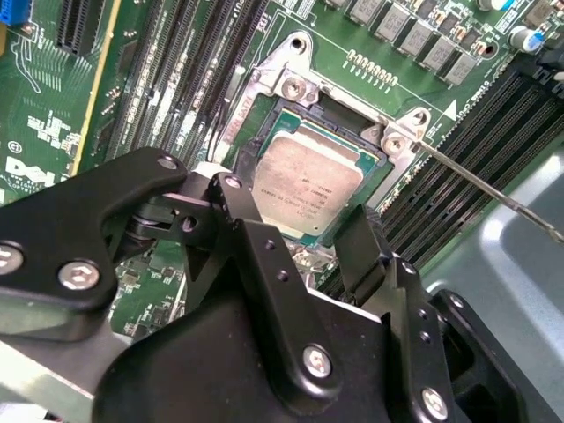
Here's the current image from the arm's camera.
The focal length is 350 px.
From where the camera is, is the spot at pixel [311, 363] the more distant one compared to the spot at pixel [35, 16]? no
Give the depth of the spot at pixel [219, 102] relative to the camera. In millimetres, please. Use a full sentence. Along the camera's viewing axis, the spot at pixel [219, 102] is 132 mm out.
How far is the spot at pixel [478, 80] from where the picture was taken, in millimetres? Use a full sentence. The spot at pixel [478, 80] sits 131 mm from the camera.
